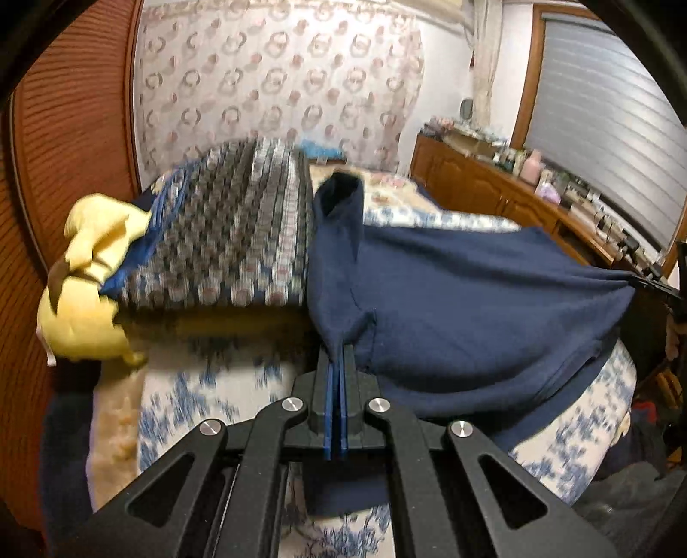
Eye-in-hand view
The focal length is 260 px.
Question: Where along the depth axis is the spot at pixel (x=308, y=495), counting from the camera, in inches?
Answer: 5.0 inches

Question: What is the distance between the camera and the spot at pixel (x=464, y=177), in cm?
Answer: 159.4 centimetres

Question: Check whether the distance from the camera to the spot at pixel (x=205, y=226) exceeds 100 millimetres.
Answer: yes

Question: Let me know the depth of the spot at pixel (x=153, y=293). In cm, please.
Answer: 15.4 centimetres

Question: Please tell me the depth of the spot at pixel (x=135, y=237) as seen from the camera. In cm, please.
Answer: 21.2 centimetres

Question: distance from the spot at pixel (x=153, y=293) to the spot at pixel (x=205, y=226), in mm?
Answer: 98 millimetres

